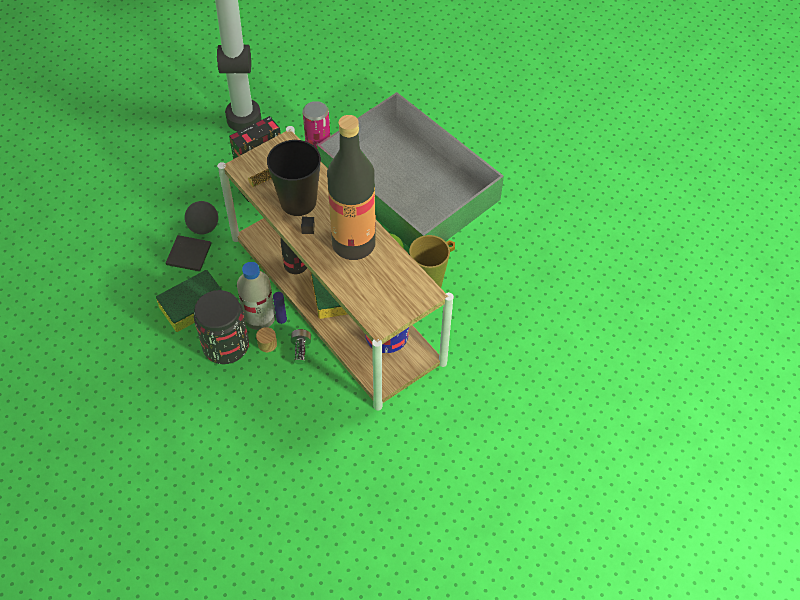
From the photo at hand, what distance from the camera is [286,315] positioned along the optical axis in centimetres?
199.4

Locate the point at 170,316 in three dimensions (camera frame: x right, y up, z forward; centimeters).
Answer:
(-42.9, -3.1, 195.9)

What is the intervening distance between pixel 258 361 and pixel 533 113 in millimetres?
844

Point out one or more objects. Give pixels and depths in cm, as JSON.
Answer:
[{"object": "can", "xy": [316, 122], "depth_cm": 211.8}, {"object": "sponge", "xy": [185, 299], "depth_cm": 198.1}]

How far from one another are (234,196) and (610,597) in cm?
108.0

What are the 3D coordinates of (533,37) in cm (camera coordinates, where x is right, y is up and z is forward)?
(31.1, 61.1, 244.1)

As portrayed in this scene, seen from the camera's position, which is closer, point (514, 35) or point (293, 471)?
point (293, 471)

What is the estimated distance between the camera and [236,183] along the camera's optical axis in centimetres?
190.5

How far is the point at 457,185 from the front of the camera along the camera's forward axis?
218.7 cm

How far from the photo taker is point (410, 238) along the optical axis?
2073mm

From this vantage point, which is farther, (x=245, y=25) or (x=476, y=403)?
(x=245, y=25)

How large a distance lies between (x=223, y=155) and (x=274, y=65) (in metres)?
0.286

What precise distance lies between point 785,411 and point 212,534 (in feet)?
3.419

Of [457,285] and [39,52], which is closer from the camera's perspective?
[457,285]

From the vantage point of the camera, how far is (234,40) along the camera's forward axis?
207.9cm

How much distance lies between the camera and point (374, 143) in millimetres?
2249

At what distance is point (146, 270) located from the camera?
2062 millimetres

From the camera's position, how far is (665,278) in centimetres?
206.5
